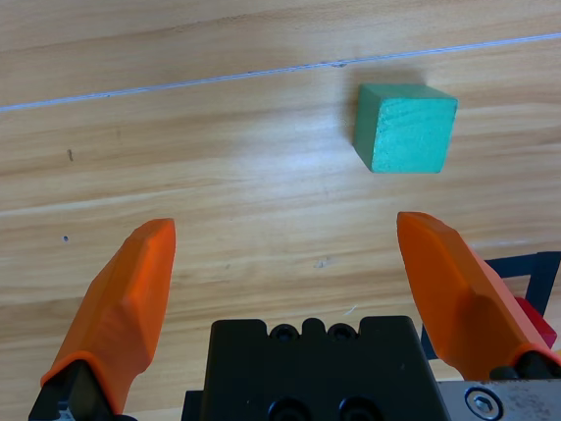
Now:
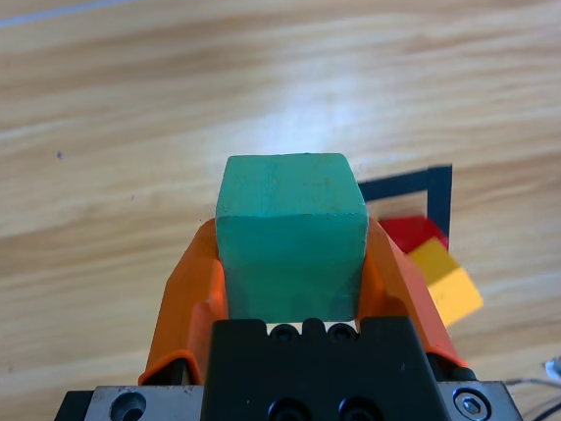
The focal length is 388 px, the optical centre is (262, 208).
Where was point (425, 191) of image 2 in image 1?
[528, 275]
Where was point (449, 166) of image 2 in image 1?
[560, 252]
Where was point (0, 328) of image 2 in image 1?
hidden
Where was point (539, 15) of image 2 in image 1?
out of view
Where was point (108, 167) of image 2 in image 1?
[207, 237]
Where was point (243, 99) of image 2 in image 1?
[360, 180]
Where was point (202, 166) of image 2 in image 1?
[305, 241]
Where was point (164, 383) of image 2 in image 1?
on the gripper
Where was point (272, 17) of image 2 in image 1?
hidden
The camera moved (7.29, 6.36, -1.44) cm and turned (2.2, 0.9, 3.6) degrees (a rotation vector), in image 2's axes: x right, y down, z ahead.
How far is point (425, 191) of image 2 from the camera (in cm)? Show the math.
Match in image 1: (528, 275)
Lens distortion: small
Corrected for the turn = (528, 275) rotated by (-2.2, -0.9, -3.6) degrees = (525, 273)
Disparity in x = 525 − 425 = 100 px
Pixels from centre = 525 − 262 = 263 px
Depth = (focal length × move right − pixels from centre × move ahead) ÷ disparity = (388 × 7.29 − 263 × (-1.44)) ÷ 100 = (2828.52 − (-378.72)) ÷ 100 = 3207.24 ÷ 100 = 32.1 cm
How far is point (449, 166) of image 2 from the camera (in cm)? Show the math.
Match in image 1: (560, 252)
Lens distortion: small
Corrected for the turn = (560, 252) rotated by (-2.2, -0.9, -3.6) degrees = (554, 248)
Disparity in x = 554 − 449 = 105 px
Pixels from centre = 554 − 262 = 292 px
Depth = (focal length × move right − pixels from centre × move ahead) ÷ disparity = (388 × 7.29 − 292 × (-1.44)) ÷ 105 = (2828.52 − (-420.48)) ÷ 105 = 3249 ÷ 105 = 30.9 cm
